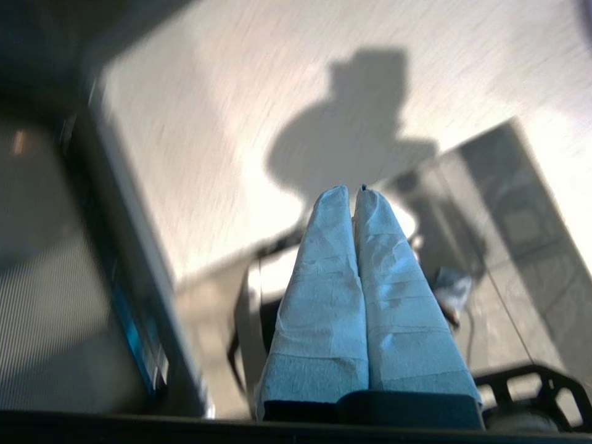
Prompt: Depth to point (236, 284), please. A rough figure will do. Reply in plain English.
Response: Around 0.43 metres.

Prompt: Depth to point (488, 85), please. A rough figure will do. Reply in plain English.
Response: 0.35 metres.

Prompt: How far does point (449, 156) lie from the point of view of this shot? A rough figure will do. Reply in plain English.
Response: It's 0.37 metres away.

